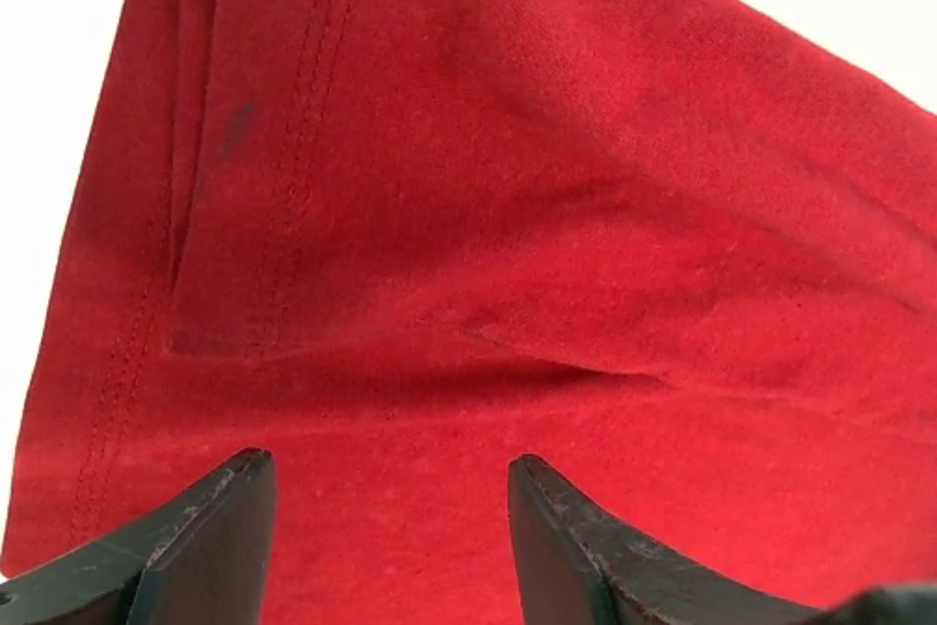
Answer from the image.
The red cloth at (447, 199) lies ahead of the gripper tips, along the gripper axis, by 0.061 m.
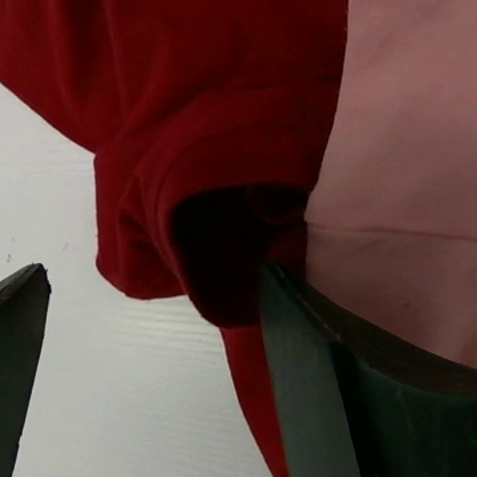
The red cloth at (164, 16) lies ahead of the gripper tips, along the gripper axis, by 0.078 m.
